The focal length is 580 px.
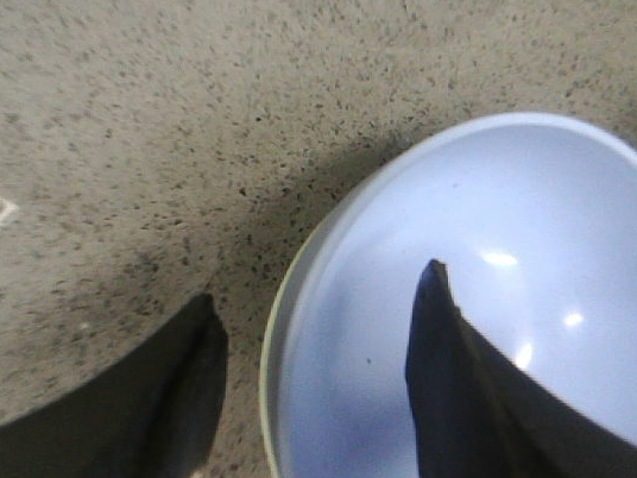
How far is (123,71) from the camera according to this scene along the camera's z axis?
0.221 m

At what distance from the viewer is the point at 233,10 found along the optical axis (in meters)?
0.231

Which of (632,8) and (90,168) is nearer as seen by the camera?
(90,168)

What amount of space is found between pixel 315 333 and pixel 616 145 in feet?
0.326

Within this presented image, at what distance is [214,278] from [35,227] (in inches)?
2.53

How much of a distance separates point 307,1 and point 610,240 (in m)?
0.148

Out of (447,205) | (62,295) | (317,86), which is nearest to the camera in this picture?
(447,205)

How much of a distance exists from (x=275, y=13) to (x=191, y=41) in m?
0.035

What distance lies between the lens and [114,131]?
8.53 inches

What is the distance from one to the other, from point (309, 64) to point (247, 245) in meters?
0.077

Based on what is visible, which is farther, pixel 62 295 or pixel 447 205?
pixel 62 295

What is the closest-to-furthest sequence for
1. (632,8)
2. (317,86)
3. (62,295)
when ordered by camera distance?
(62,295) → (317,86) → (632,8)

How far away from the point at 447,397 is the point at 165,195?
0.145 m

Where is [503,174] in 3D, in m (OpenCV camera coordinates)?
(0.055, -0.019, 0.172)

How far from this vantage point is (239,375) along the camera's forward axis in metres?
0.207

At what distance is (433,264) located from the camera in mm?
126

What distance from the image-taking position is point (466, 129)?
0.155m

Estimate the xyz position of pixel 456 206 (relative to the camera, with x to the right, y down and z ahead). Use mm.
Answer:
(44, -10, 183)

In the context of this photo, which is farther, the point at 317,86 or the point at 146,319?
the point at 317,86

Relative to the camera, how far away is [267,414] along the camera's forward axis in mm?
156

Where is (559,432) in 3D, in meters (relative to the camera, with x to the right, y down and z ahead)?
(0.030, 0.024, 0.075)

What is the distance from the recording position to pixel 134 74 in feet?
0.726

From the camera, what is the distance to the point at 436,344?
112 millimetres
